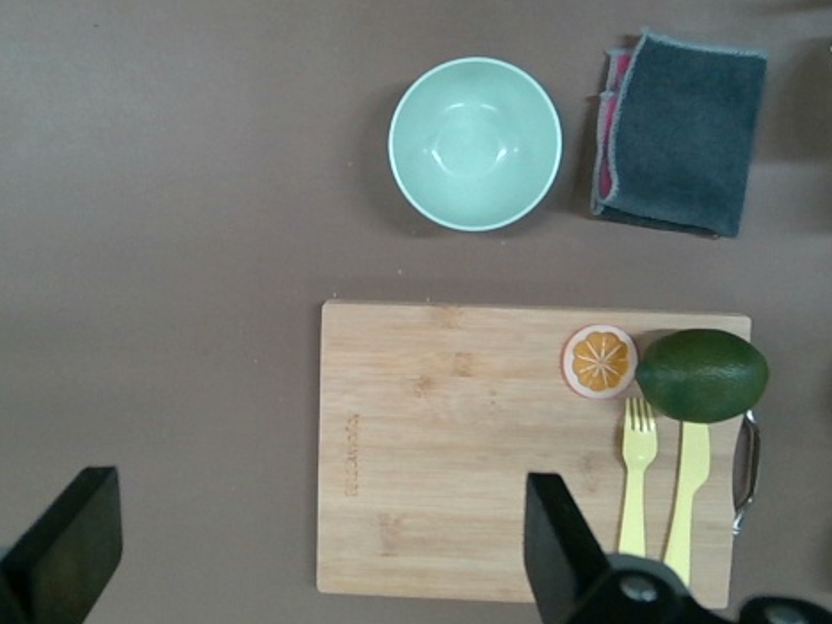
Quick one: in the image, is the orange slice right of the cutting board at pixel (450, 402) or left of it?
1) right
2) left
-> 1
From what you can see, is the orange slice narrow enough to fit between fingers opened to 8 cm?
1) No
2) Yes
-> 2
